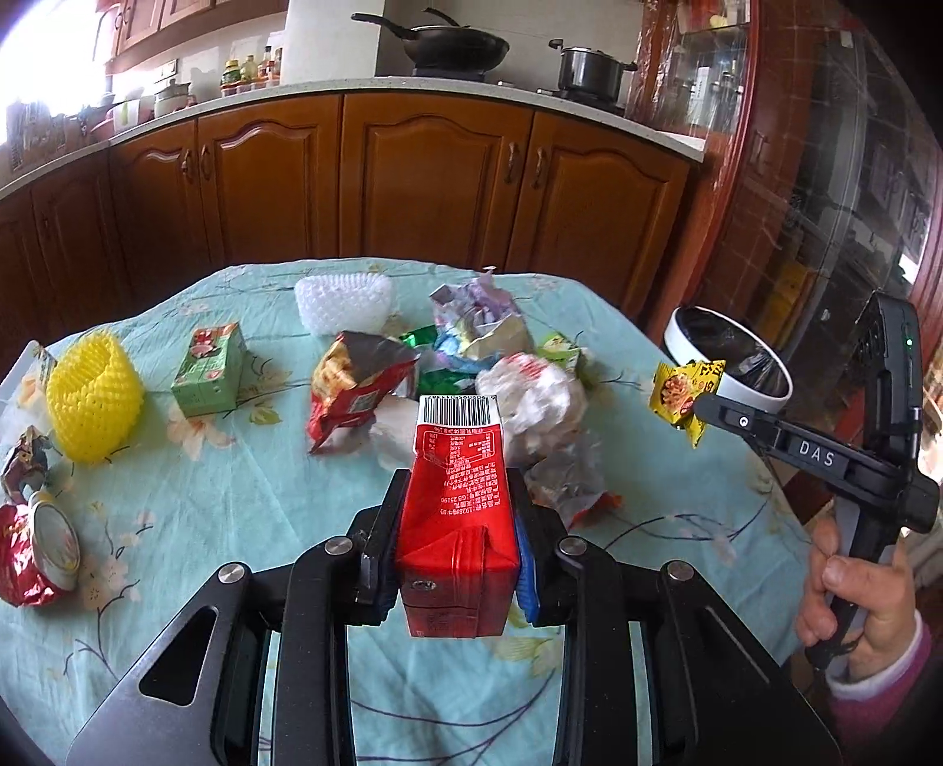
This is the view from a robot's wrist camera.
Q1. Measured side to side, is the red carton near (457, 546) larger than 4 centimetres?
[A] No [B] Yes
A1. A

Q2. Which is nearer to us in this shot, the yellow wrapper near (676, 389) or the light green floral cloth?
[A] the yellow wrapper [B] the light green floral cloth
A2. B

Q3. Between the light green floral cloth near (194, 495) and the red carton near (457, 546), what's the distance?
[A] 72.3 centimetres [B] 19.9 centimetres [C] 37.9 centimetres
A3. B

